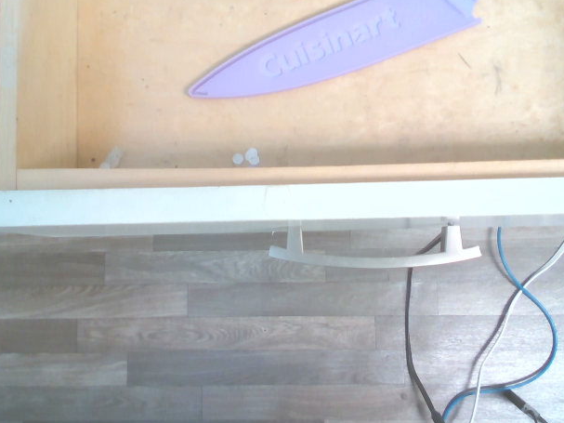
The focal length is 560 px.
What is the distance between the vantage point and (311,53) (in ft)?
1.379

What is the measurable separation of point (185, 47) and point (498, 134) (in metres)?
0.241

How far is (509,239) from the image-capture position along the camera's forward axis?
1094 millimetres

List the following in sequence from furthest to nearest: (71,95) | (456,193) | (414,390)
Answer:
(414,390) → (71,95) → (456,193)

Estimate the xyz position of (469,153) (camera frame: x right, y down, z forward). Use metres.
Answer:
(0.138, -0.042, 0.417)

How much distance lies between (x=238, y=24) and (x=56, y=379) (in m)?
0.913

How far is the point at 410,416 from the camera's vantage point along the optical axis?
1.072 metres

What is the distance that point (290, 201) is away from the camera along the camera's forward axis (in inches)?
12.04

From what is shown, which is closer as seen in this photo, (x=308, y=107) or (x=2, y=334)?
(x=308, y=107)

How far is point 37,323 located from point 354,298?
618 mm

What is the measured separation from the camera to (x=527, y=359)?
107.6 centimetres

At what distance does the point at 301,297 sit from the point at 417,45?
73.5cm

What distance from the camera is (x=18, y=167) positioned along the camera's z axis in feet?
1.079

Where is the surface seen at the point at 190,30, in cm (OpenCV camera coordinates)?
(-6.9, -13.7, 42.5)

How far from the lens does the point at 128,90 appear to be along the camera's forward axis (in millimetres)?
420

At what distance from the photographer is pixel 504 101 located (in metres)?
0.422

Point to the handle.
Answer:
(376, 257)

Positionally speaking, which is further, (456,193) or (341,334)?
(341,334)
